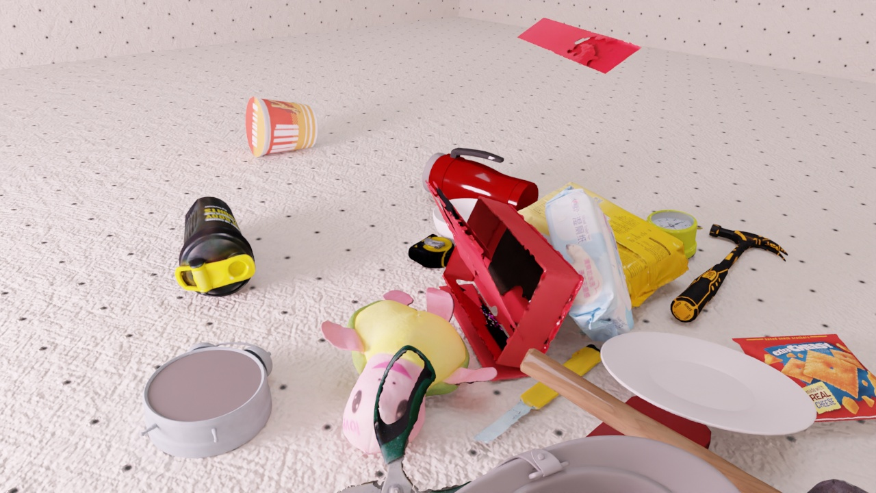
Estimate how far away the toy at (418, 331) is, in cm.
67.6
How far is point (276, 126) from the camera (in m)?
1.293
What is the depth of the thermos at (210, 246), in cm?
89.4
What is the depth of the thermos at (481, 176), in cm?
110.0
